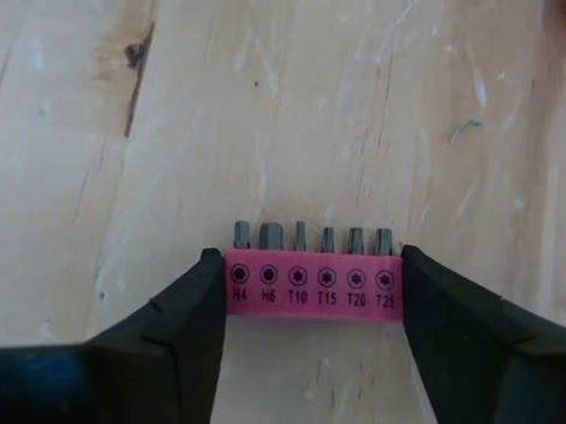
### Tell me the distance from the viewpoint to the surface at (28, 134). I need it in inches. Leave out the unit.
4.6

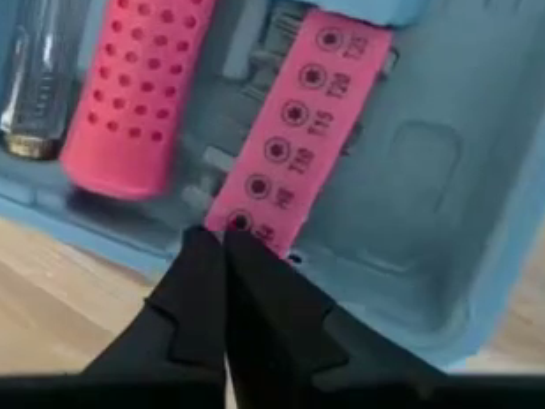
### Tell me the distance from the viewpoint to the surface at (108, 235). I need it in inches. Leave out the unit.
4.4

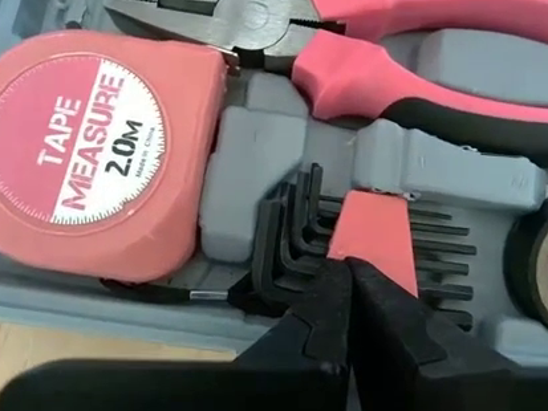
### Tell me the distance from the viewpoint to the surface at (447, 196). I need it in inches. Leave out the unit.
4.5

